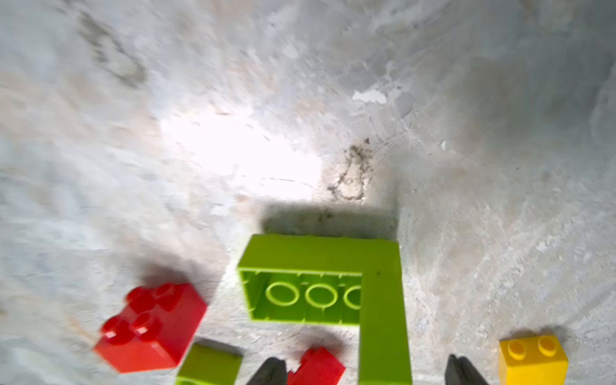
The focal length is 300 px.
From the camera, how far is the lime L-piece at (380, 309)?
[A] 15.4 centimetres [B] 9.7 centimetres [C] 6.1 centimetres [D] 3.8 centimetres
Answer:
B
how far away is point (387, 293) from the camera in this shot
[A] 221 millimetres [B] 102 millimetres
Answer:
B
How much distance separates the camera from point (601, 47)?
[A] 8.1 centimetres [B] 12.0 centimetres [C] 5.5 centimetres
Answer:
A
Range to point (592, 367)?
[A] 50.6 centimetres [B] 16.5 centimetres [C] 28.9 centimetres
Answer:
B
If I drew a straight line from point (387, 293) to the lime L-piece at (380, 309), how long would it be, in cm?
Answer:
0.6 centimetres
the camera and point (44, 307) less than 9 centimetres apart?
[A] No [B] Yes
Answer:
A
